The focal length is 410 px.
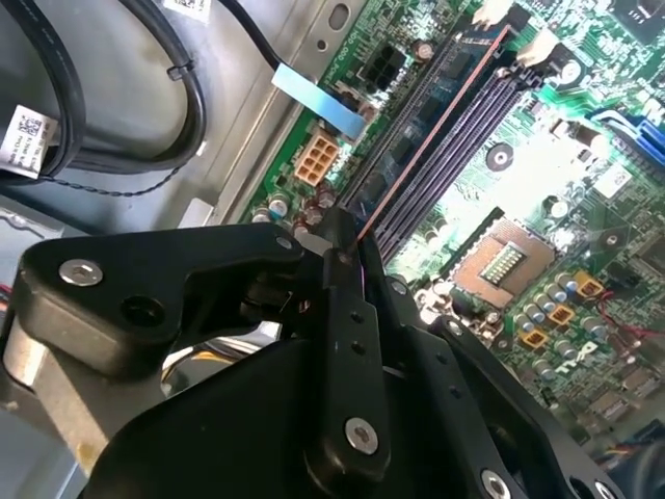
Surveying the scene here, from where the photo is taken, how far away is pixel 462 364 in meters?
0.10

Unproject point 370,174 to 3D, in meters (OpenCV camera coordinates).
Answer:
(0.016, -0.030, 0.168)

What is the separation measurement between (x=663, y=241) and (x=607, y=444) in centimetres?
11.6

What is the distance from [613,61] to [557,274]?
0.319 feet

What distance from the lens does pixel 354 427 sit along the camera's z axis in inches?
2.48

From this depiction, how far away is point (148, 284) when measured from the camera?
7.4cm

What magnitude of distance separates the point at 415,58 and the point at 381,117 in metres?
0.02

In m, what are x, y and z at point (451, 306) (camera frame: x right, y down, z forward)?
(0.060, 0.029, 0.205)

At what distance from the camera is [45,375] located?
6.6cm

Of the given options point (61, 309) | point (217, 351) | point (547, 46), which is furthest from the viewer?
point (217, 351)

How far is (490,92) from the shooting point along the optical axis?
154mm

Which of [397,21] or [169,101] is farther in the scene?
[169,101]

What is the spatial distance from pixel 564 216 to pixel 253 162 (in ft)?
0.47

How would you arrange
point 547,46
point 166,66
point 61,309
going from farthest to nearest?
point 166,66
point 547,46
point 61,309

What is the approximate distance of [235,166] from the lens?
18.2 cm

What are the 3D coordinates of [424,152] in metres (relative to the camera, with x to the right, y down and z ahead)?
(0.037, -0.039, 0.165)

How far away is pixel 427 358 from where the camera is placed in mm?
88

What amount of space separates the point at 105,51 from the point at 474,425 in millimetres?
181

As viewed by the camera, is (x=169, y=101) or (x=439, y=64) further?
(x=169, y=101)

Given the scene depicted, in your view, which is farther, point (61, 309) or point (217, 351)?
point (217, 351)

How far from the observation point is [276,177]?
172 mm

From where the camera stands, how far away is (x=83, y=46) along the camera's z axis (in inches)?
6.25

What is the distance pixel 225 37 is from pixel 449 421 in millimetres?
156
